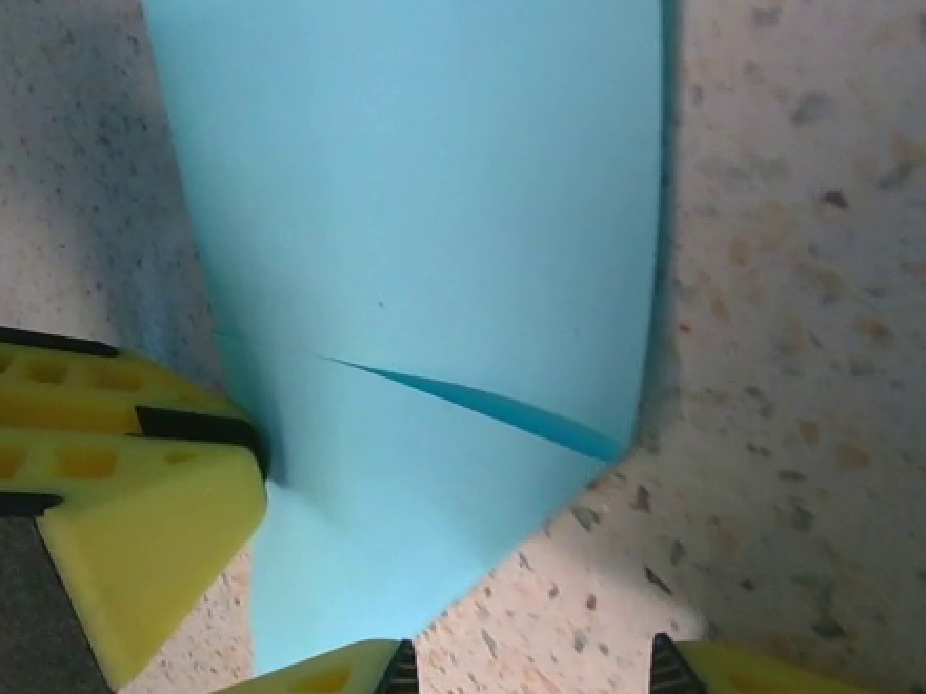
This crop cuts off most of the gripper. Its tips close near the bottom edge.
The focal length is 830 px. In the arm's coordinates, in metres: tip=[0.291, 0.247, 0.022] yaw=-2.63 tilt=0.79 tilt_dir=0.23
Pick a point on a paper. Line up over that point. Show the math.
Paper: pixel (409, 55)
Going straight down, the gripper lands at: (619, 625)
Offset right in the image ≈ -0.035 m
Offset up in the image ≈ 0.071 m
Image right, in the arm's axes = (cos(yaw), sin(yaw)) = (cos(-2.63), sin(-2.63)) = (-0.872, -0.490)
Image up, in the arm's axes = (-sin(yaw), cos(yaw)) = (0.490, -0.872)
Move = offset right × image right + offset up × image up = -0.035 × (-0.872, -0.490) + 0.071 × (0.490, -0.872) = (0.065, -0.045) m
Target = tip + move = (0.291, 0.247) + (0.065, -0.045) = (0.356, 0.202) m
Distance to move = √(0.065² + (-0.045)²) = 0.079 m
Lined up before the move (within 0.02 m)? 0.079 ≥ 0.02, so no
